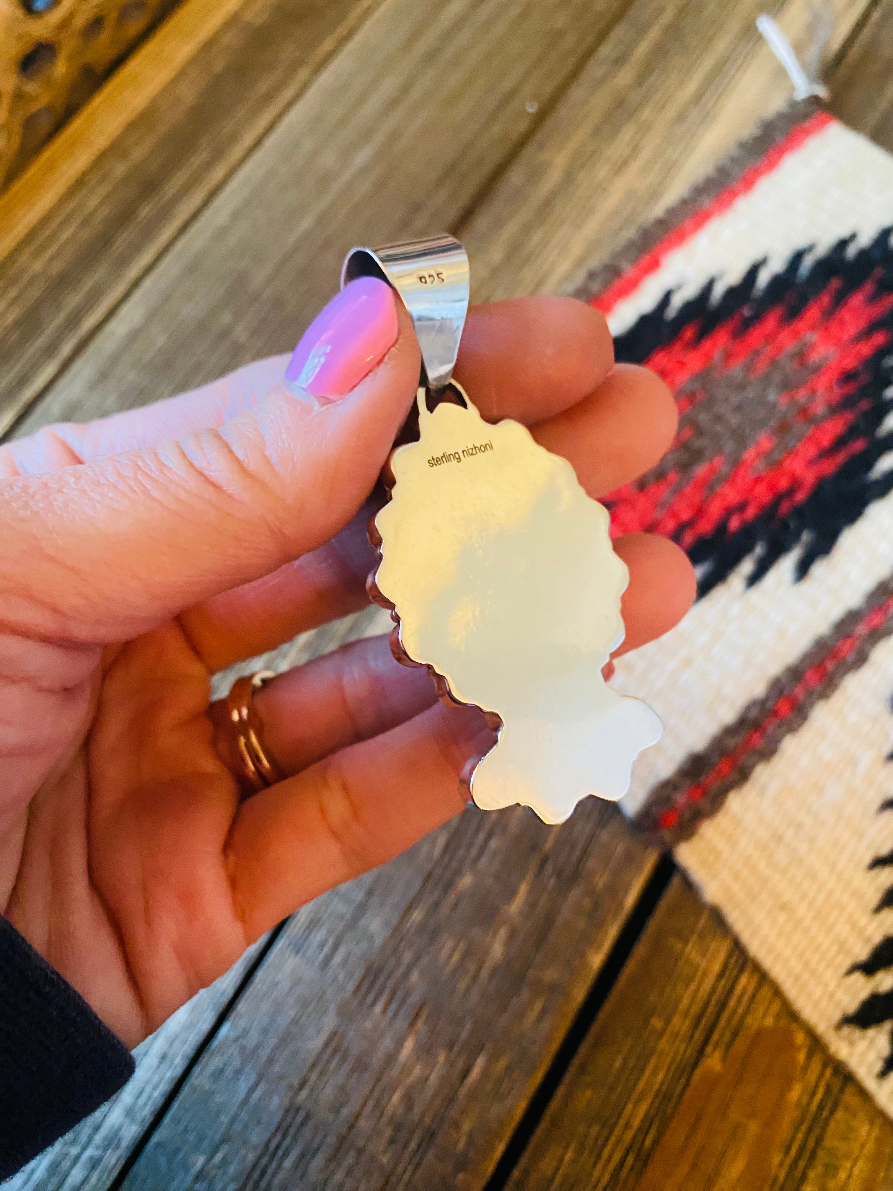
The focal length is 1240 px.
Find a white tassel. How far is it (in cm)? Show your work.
Position in the image: (792, 58)
Edge pixels: (761, 13), (823, 98)
Apparent size = sqrt((823 - 761)^2 + (98 - 13)^2) = 105 px
Real size ≈ 1.7 cm
Depth = focal length * real size / apparent size = 1240 * 1.7 / 105 = 20.1 cm
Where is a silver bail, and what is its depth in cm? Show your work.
Position in the image: (423, 293)
Edge pixels: (395, 244), (451, 377)
Apparent size = sqrt((451 - 395)^2 + (377 - 244)^2) = 144 px
Real size ≈ 1.7 cm
Depth = focal length * real size / apparent size = 1240 * 1.7 / 144 = 14.6 cm
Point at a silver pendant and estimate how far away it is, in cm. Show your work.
Position in the image: (499, 569)
Edge pixels: (394, 245), (575, 803)
Apparent size = sqrt((575 - 394)^2 + (803 - 245)^2) = 587 px
Real size ≈ 7.0 cm
Depth = focal length * real size / apparent size = 1240 * 7.0 / 587 = 14.8 cm
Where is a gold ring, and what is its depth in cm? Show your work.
Position in the image: (251, 733)
Edge pixels: (243, 678), (260, 790)
Apparent size = sqrt((260 - 243)^2 + (790 - 678)^2) = 113 px
Real size ≈ 1.6 cm
Depth = focal length * real size / apparent size = 1240 * 1.6 / 113 = 17.6 cm
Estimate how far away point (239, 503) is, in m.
0.141
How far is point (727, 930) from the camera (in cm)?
17.3
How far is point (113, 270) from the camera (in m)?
0.195
